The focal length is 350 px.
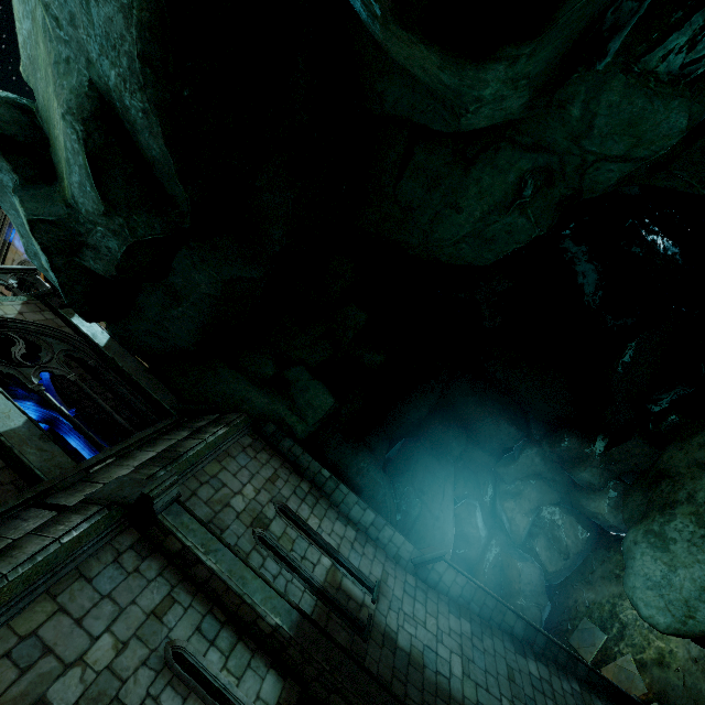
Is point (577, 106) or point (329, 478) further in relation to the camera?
point (329, 478)

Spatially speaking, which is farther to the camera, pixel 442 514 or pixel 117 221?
pixel 442 514

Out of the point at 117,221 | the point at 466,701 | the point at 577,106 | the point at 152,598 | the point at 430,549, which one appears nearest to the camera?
the point at 577,106

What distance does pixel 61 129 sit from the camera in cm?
534

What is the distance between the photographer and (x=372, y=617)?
7613mm

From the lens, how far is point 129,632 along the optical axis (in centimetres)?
498

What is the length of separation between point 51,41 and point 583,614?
69.2ft

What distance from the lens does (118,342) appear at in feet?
33.0

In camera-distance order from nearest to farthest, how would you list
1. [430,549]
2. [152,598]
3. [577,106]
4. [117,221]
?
[577,106]
[152,598]
[117,221]
[430,549]

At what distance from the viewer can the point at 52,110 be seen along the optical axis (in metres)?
5.47

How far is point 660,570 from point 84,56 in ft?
41.6

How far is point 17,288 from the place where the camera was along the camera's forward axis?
970 cm

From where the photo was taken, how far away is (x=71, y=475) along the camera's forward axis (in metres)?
6.61

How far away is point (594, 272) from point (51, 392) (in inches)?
794

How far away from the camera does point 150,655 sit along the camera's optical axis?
493 cm

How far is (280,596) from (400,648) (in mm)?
3306

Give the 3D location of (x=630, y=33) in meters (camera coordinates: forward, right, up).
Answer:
(3.83, 3.03, 3.47)

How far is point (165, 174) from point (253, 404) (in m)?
5.97

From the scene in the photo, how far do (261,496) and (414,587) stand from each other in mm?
4640

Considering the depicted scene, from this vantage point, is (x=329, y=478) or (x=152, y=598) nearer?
(x=152, y=598)

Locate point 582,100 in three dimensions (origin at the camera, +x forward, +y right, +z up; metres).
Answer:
(4.62, 3.01, 3.30)

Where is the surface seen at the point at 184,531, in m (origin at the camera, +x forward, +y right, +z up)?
(5.96, -2.84, -3.03)

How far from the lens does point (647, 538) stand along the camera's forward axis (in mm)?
7402
